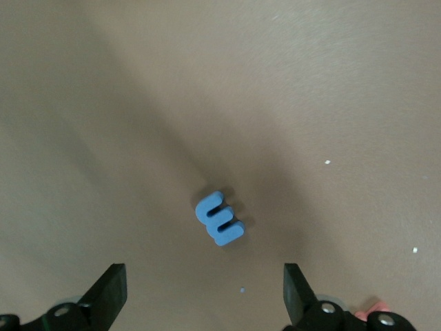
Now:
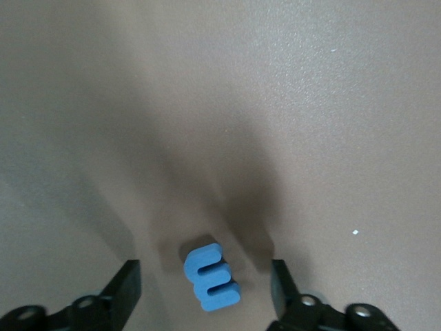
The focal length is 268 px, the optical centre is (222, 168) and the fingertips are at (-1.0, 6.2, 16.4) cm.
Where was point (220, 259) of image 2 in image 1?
[221, 202]
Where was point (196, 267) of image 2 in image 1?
[205, 211]
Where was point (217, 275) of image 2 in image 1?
[221, 215]
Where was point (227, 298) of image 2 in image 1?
[233, 233]
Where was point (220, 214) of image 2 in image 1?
[225, 170]
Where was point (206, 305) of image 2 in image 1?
[219, 241]
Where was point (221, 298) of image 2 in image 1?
[229, 234]
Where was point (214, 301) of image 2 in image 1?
[224, 236]
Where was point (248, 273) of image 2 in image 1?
[248, 211]
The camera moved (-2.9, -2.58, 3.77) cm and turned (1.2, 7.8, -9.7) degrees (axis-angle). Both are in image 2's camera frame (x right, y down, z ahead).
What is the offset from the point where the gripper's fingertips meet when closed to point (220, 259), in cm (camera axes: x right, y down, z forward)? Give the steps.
Match in image 1: (221, 202)
Lens distortion: small
Corrected for the turn = (221, 202) rotated by (-1.2, -7.8, 9.7) degrees = (178, 204)
Parallax in y = 204 - 259 = -55 px
Pixels from centre = 204 - 168 = 36 px
Depth = (focal length * move down - pixels from centre * move ahead) / parallax = (268 * (-2.58) - 36 * 3.77) / (-55) = (-691.44 - 135.72) / (-55) = -827.16 / (-55) = 15.0 cm
Right of the camera = (x - centre x) * depth / focal length = (220 - 222) * 15.0 / 268 = -0.1 cm
Down from the camera = (y - centre y) * depth / focal length = (259 - 168) * 15.0 / 268 = 5.1 cm
From the fingertips = (right, down, depth) - fingertips = (-0.1, 5.1, 15.0) - (-1.0, 6.2, 16.4) = (0.9, -1.1, -1.4) cm
If I closed now, would that point be between the fingertips? maybe
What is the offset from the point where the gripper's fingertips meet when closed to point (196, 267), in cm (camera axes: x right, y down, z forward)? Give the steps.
Match in image 1: (205, 211)
Lens distortion: small
Corrected for the turn = (205, 211) rotated by (-1.2, -7.8, 9.7) degrees = (160, 211)
Parallax in y = 211 - 267 = -56 px
Pixels from centre = 211 - 168 = 43 px
Depth = (focal length * move down - pixels from centre * move ahead) / parallax = (268 * (-2.58) - 43 * 3.77) / (-56) = (-691.44 - 162.11) / (-56) = -853.55 / (-56) = 15.2 cm
Right of the camera = (x - centre x) * depth / focal length = (196 - 222) * 15.2 / 268 = -1.5 cm
Down from the camera = (y - centre y) * depth / focal length = (267 - 168) * 15.2 / 268 = 5.6 cm
From the fingertips = (right, down, depth) - fingertips = (-1.5, 5.6, 15.2) - (-1.0, 6.2, 16.4) = (-0.5, -0.6, -1.2) cm
If I closed now, would that point be between the fingertips? yes
